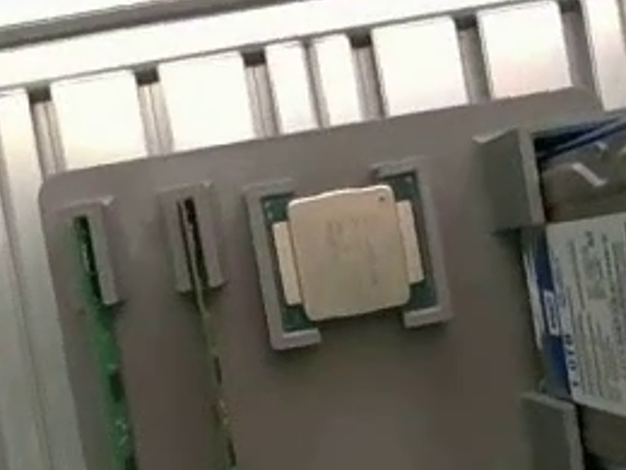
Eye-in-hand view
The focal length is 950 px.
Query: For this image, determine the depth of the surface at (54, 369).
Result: ~0.339 m
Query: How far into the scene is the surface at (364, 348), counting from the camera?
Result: ~0.344 m
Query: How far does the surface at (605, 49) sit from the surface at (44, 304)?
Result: ~0.229 m
